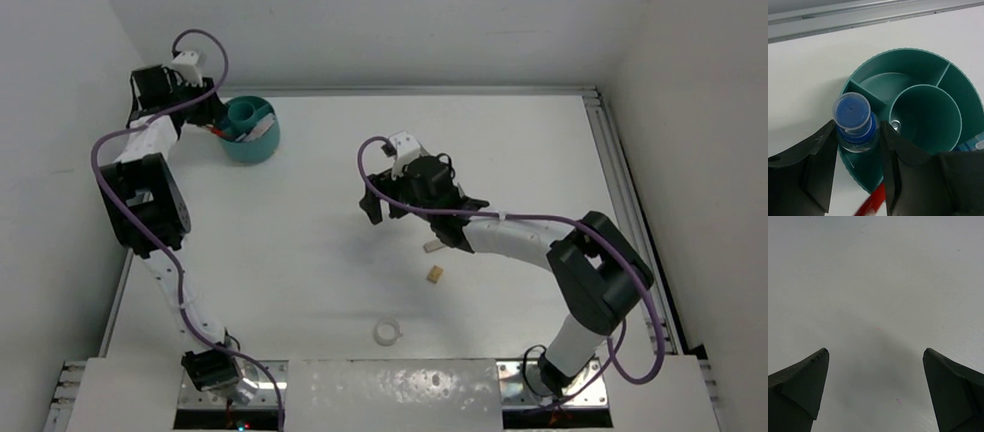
Q: how far do the fingers have to go forward to get to the round inner tube seen at (925, 111)
Reply in plain English.
A: About 3.4 cm along the axis.
Q: How far laterally do the gripper fingers have to travel to be aligned with the round inner tube seen at (925, 111)? Reply in plain English.
A: Estimate: 6.8 cm to the right.
Q: How far left or right of the fingertips is the red pen seen at (872, 206)? Reply in plain English.
A: It's 1.0 cm to the right.
Q: Report fingertip-to-bottle seen at (851, 111) range. Reply in plain English.
A: The fingertips are 4.4 cm from the bottle seen at (851, 111).
